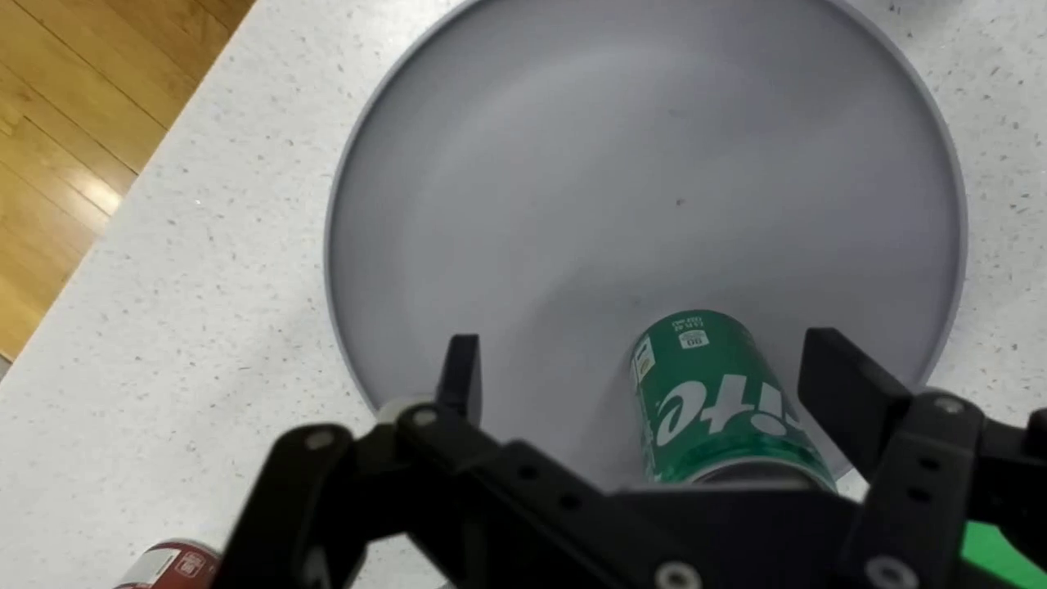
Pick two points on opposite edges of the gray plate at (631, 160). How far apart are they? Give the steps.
Actual size ≈ 26.1 cm
Edge pixels: (327, 243), (964, 243)
Apparent size = 964 − 327 = 637 px
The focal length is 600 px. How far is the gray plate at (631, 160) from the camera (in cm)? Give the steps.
Distance = focal length × actual size ÷ apparent size = 600 × 26.1 ÷ 637 = 24.6 cm
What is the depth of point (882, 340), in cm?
26.2
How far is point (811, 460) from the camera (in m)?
0.175
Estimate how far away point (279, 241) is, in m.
0.275
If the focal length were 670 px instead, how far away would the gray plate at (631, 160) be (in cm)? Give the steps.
Distance = focal length × actual size ÷ apparent size = 670 × 26.1 ÷ 637 = 27.5 cm
